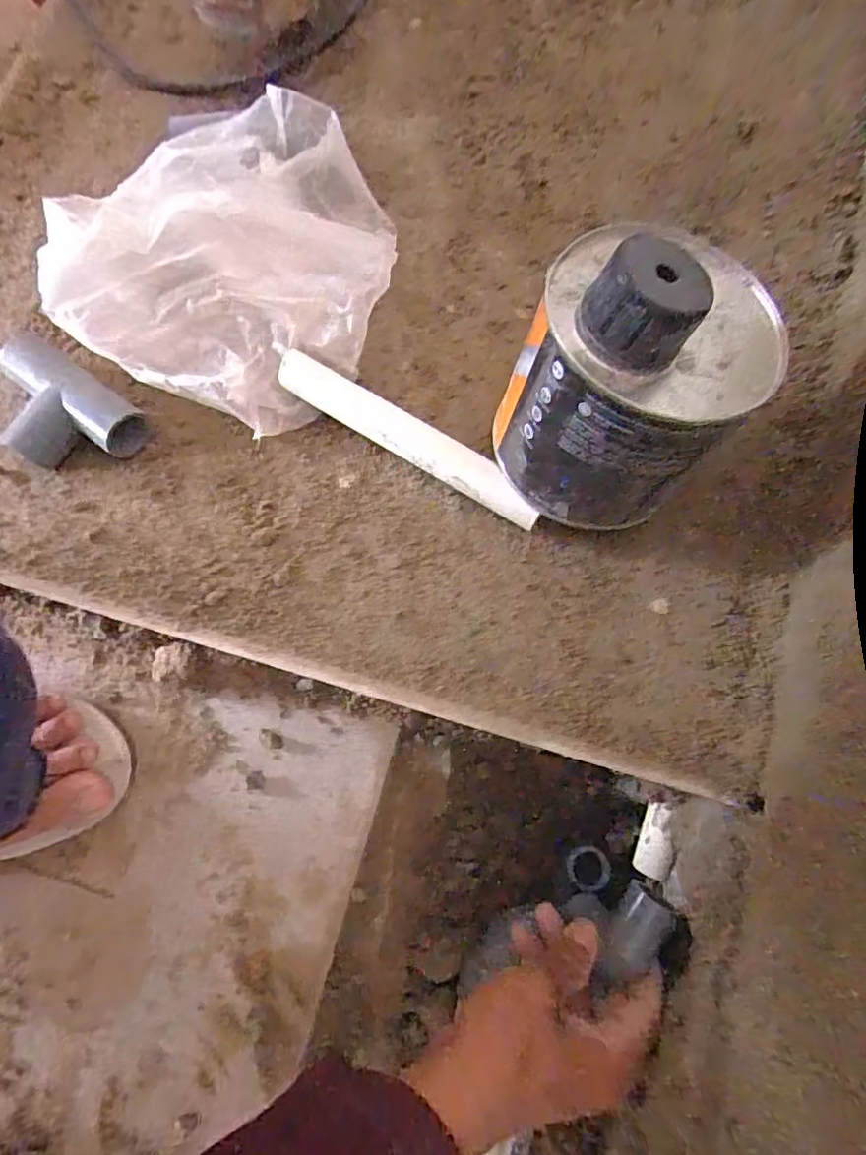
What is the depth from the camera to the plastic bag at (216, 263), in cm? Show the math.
Edges: (38, 257), (396, 257)
True span parallel to the image plane: about 19.7 cm
Span in the image = 396 - 38 = 358 px
Focal length: about 580 px
Depth = focal length * true span / span in the image = 580 * 19.7 / 358 = 31.9 cm
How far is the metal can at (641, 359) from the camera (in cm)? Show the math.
Edges: (507, 482), (734, 258)
True span parallel to the image plane: about 14.3 cm
Span in the image = sqrt((734 - 507)^2 + (482 - 258)^2) = 319 px
Depth = focal length * true span / span in the image = 580 * 14.3 / 319 = 26.0 cm
